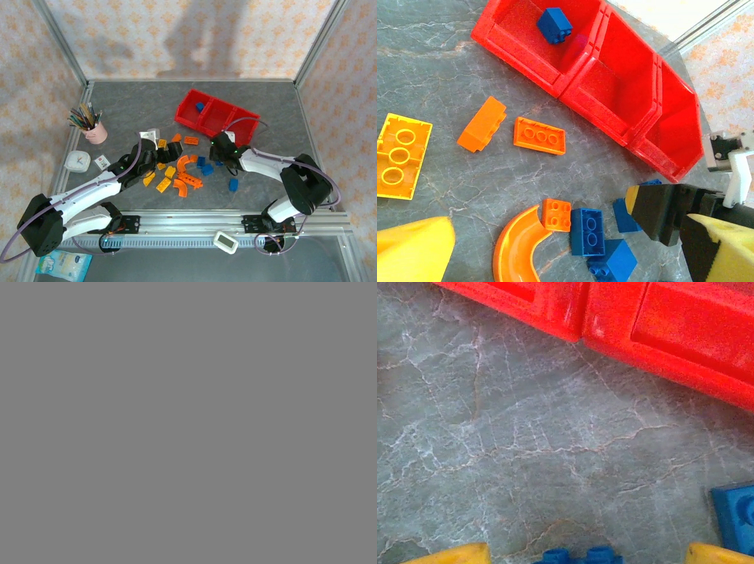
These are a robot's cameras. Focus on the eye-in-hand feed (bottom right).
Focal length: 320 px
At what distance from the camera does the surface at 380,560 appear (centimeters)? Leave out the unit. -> 13.5
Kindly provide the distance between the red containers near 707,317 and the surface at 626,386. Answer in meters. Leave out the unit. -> 0.048
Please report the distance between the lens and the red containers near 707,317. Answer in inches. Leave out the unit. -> 3.2
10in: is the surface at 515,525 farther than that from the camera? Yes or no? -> no
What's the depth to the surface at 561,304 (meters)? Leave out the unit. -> 0.095
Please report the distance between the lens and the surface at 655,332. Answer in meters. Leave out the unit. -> 0.089
